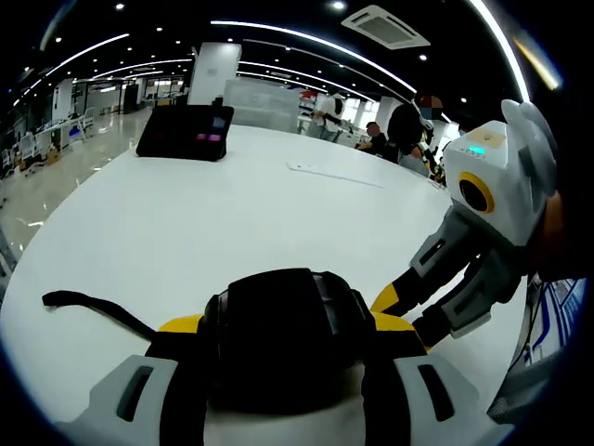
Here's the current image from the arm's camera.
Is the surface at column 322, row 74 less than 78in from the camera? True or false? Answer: False
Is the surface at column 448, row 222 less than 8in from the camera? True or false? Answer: True
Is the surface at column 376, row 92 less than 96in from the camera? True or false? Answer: False
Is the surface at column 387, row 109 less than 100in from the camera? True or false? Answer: False
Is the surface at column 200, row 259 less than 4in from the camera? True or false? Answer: False
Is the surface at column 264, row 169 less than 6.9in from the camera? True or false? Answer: False
